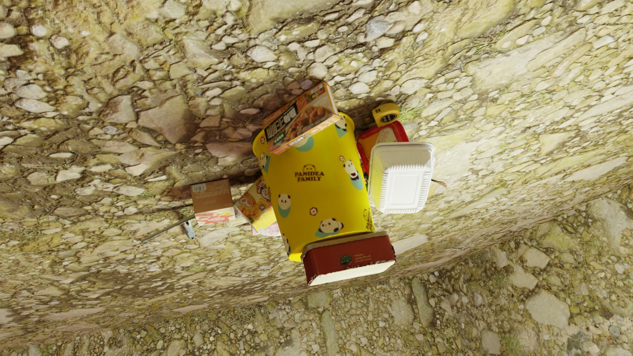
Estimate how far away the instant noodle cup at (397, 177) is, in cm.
97.1
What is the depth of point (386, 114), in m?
0.939
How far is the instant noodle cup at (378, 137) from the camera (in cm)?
105.3
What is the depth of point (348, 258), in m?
0.830
